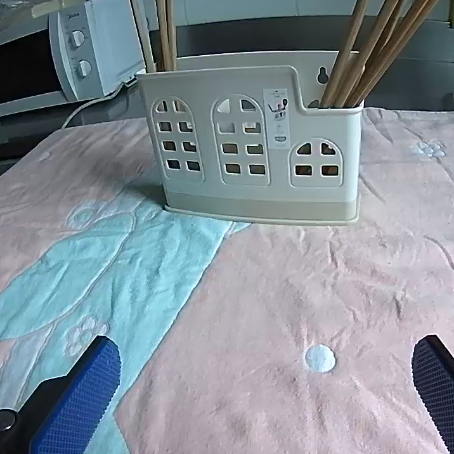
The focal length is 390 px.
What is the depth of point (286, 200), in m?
0.34
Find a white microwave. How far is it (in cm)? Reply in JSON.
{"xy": [68, 55], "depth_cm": 76.3}
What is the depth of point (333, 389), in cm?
22.0
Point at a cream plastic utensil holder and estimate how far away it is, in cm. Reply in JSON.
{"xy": [241, 144], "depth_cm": 32.2}
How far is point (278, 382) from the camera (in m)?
0.23
